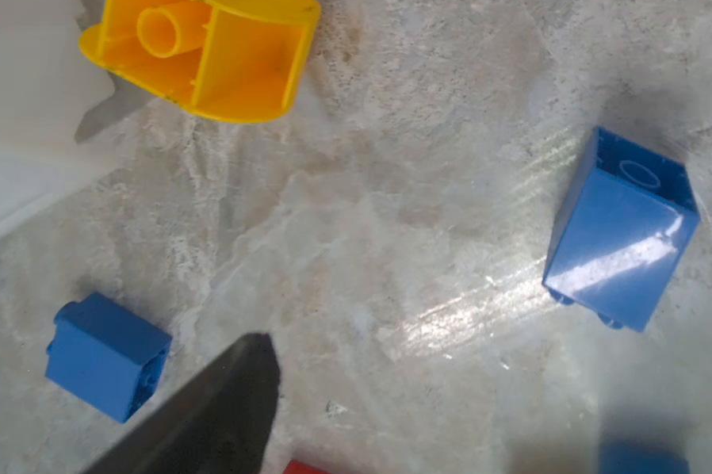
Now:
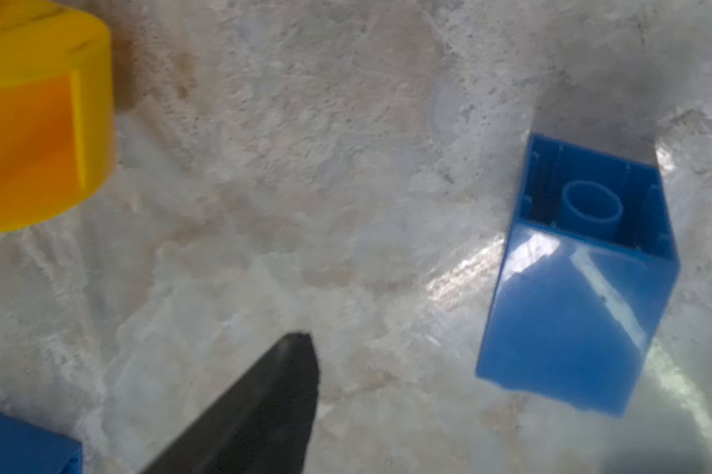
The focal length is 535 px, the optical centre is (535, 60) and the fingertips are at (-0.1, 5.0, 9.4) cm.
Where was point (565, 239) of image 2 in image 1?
[624, 187]
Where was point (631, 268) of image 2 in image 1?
[668, 214]
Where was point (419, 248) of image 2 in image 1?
[495, 204]
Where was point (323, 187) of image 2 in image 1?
[433, 144]
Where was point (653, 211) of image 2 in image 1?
[682, 187]
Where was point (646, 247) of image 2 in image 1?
[679, 202]
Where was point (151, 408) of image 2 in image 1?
[242, 313]
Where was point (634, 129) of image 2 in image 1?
[671, 134]
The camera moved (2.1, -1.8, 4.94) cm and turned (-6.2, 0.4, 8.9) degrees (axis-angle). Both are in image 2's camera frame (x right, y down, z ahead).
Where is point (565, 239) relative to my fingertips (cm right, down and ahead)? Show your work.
In image 1: (624, 187)
Lens distortion: small
With the camera's turn undone = (624, 187) rotated by (6.2, -0.4, -8.9) degrees = (632, 113)
Shift in y = 113 - 239 = -126 px
Pixels from centre = 113 - 60 = 53 px
Depth = (focal length * move down - pixels from centre * move ahead) / shift = (535 * (-1.8) - 53 * 4.94) / (-126) = (-963 - 261.82) / (-126) = -1224.82 / (-126) = 9.7 cm
Right of the camera ≈ 0.5 cm
Down from the camera ≈ 3.0 cm
Offset = (right, down, depth) - fingertips = (0.5, 3.0, 9.7) - (-0.1, 5.0, 9.4) = (0.6, -2.0, 0.3) cm
Between the fingers? maybe
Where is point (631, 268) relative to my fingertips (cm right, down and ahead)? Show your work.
In image 1: (668, 214)
Lens distortion: small
With the camera's turn undone = (668, 214) rotated by (6.2, -0.4, -8.9) degrees = (678, 132)
Shift in y = 132 - 268 = -136 px
Pixels from centre = 132 - 60 = 72 px
Depth = (focal length * move down - pixels from centre * move ahead) / shift = (535 * (-1.8) - 72 * 4.94) / (-136) = (-963 - 355.68) / (-136) = -1318.68 / (-136) = 9.7 cm
Right of the camera ≈ 1.8 cm
Down from the camera ≈ 3.5 cm
Offset = (right, down, depth) - fingertips = (1.8, 3.5, 9.7) - (-0.1, 5.0, 9.4) = (1.9, -1.5, 0.3) cm
Between the fingers? maybe
